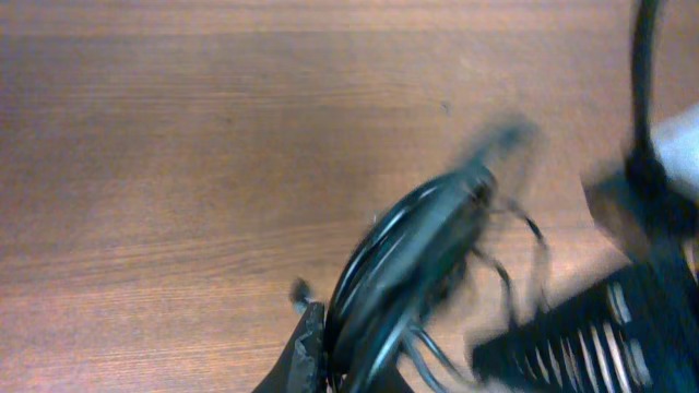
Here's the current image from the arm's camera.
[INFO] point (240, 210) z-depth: 0.334 meters
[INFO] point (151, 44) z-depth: 0.392 meters
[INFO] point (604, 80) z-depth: 0.423 meters
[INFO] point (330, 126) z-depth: 0.373 meters
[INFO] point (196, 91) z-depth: 0.375 meters
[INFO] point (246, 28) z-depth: 0.409 meters
